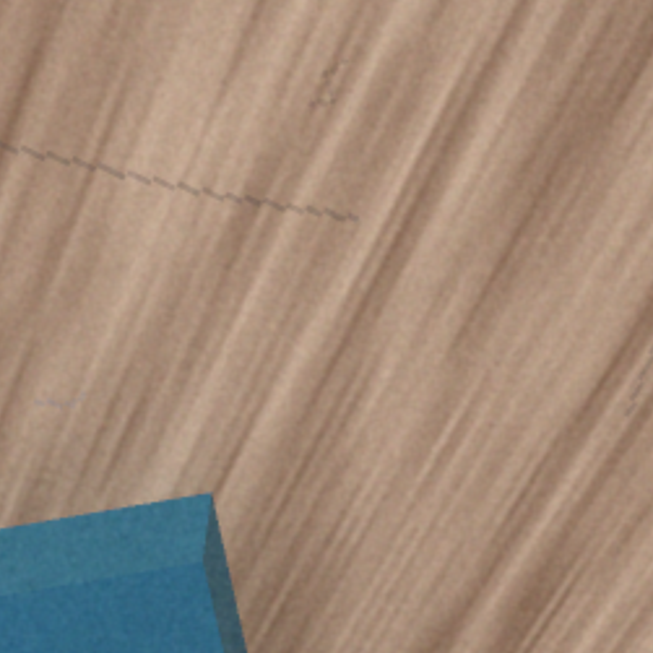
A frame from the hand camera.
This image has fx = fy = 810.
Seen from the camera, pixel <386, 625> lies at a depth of 12.2 cm.
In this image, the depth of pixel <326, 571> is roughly 11.9 cm.
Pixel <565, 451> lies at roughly 11.8 cm from the camera.
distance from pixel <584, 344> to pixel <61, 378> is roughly 7.2 cm
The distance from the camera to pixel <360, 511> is 11.8 cm.
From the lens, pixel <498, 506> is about 11.9 cm away.
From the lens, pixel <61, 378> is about 11.0 cm away.
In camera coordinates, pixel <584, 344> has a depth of 11.5 cm.
